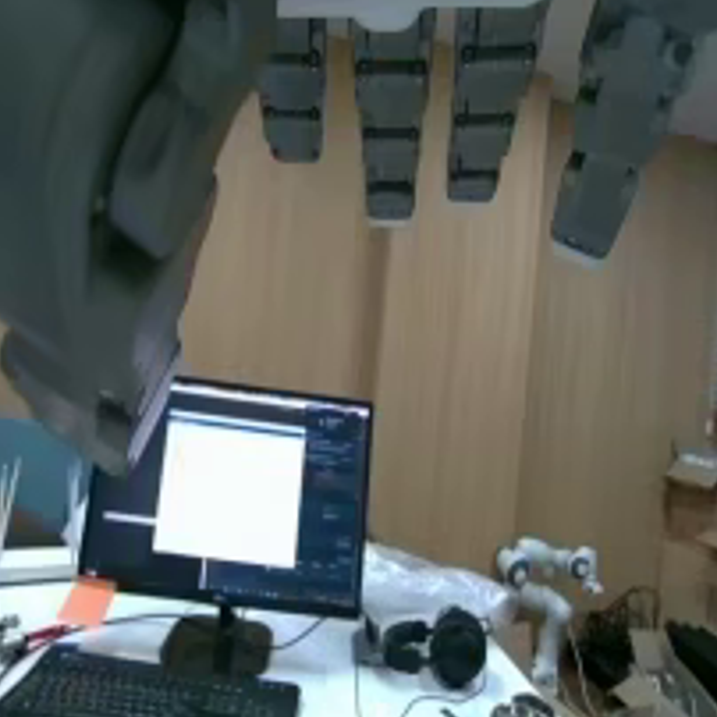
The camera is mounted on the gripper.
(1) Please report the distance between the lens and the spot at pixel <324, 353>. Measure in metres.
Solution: 2.725
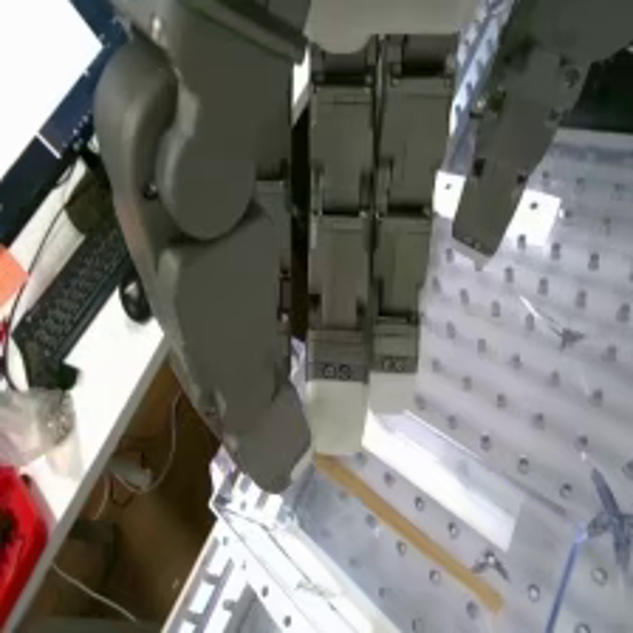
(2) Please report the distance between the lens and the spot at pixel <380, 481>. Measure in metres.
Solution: 0.281
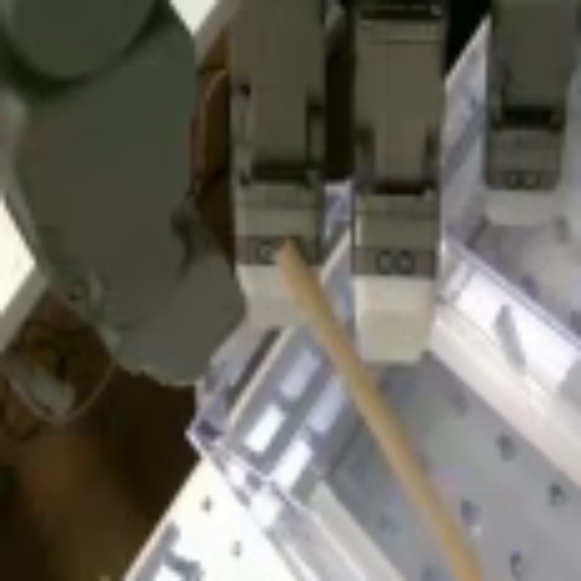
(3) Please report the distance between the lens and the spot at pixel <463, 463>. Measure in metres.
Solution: 0.279
